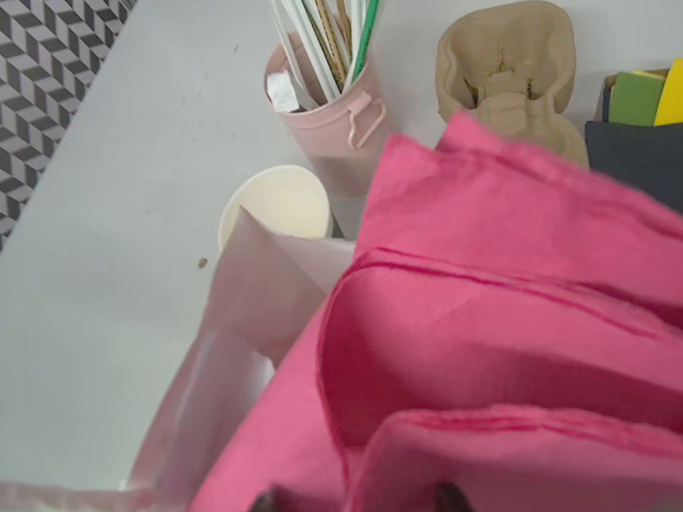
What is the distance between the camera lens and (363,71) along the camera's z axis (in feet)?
1.109

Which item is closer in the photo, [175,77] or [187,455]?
[187,455]

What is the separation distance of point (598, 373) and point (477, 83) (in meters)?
0.361

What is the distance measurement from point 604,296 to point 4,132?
0.746 m

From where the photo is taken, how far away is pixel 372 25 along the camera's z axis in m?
0.312

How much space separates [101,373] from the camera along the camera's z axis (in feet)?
1.529

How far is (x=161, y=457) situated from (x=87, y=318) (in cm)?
46.4

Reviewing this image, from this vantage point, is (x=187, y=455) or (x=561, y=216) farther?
(x=187, y=455)

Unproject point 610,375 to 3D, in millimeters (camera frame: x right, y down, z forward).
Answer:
(52, 22, 88)

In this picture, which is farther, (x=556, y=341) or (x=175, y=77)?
(x=175, y=77)

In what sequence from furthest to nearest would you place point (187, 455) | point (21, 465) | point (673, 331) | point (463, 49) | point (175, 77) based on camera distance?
point (175, 77) → point (21, 465) → point (463, 49) → point (187, 455) → point (673, 331)

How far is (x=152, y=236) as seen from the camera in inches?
20.19

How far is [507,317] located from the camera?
8.9 centimetres

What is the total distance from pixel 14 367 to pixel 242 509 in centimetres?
53.7

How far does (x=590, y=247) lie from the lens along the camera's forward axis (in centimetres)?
8.7

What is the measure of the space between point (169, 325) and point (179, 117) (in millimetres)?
264

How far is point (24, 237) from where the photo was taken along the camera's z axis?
583 millimetres

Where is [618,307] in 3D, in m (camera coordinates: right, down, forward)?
(0.052, 0.009, 0.085)

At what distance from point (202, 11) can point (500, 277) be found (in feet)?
2.283

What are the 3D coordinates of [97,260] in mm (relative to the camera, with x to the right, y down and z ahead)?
(-289, 7, 530)

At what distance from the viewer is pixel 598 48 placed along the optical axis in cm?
40.8

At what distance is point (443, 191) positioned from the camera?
9.0 centimetres

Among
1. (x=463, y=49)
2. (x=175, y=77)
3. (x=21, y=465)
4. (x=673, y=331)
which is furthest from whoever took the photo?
(x=175, y=77)
